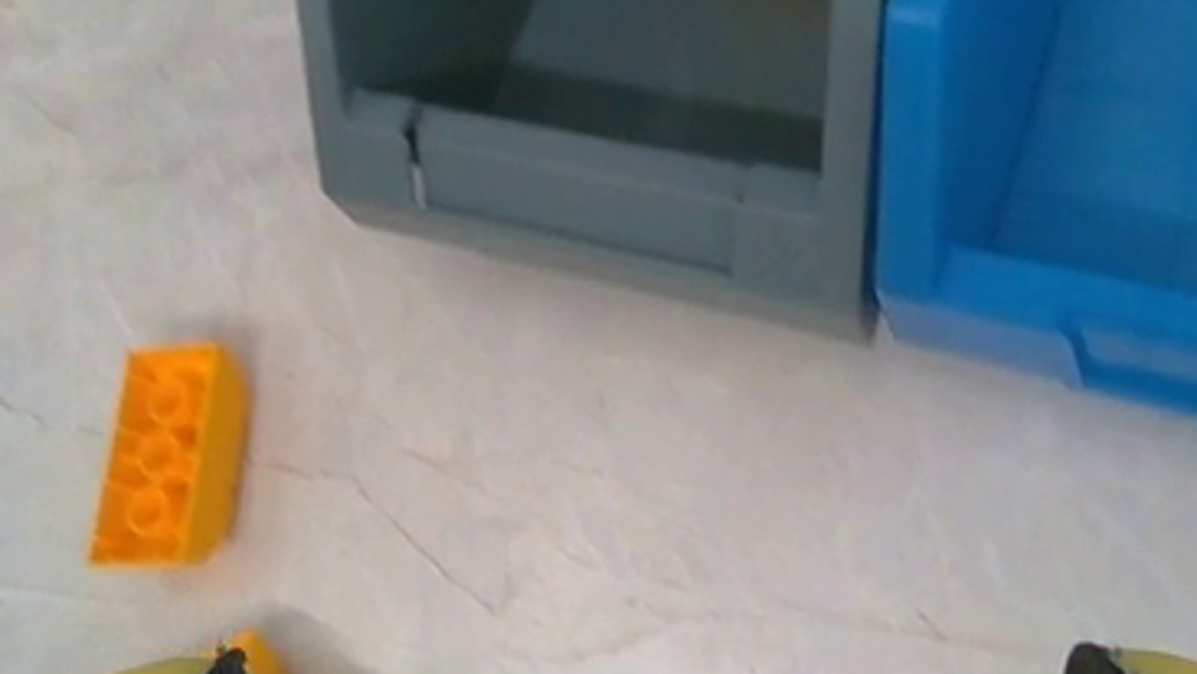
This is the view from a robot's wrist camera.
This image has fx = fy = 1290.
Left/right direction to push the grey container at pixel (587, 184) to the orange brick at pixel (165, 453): left.
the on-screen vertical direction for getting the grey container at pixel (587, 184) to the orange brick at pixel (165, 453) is down
